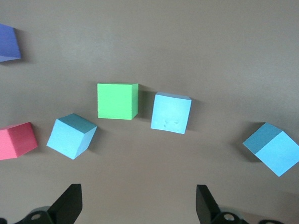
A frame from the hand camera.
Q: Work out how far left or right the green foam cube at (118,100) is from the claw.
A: Approximately 4.5 cm to the left.
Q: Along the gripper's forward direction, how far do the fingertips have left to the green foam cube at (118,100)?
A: 17.6 cm.
